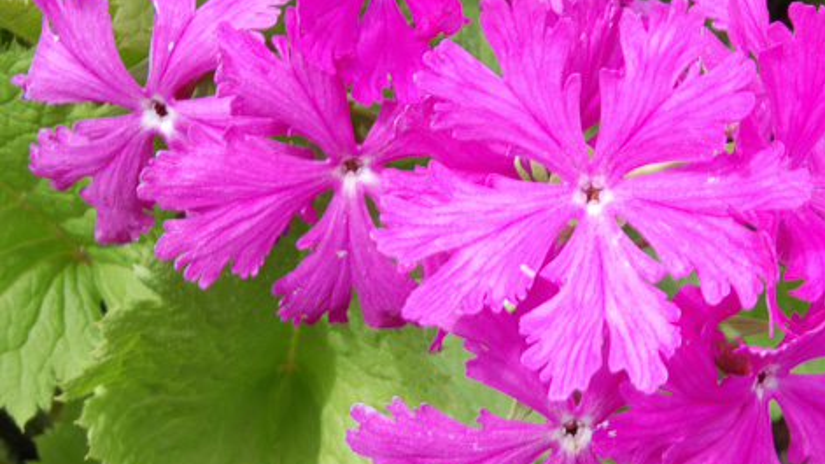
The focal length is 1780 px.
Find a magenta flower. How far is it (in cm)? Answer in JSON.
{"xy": [589, 191], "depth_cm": 15.5}
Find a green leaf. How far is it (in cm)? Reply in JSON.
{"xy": [249, 398], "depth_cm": 20.2}
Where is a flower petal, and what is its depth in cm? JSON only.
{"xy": [452, 457], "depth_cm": 16.2}
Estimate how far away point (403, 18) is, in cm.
16.2
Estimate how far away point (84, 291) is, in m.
0.20
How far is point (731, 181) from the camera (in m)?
0.15
